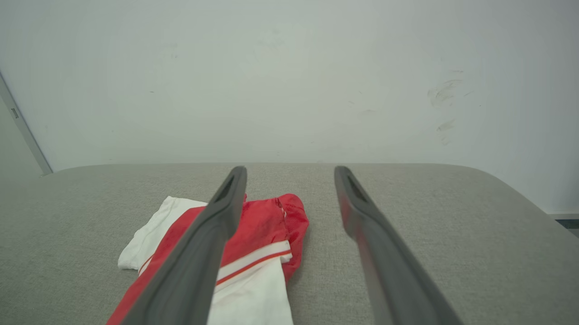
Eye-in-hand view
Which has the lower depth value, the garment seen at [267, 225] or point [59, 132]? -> The garment seen at [267, 225]
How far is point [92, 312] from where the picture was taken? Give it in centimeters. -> 21.4 cm
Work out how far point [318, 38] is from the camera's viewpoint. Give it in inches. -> 22.0 in
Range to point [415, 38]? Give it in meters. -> 0.530 m
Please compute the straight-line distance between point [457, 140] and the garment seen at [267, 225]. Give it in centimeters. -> 65.1 cm
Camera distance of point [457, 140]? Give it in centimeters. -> 61.4 cm
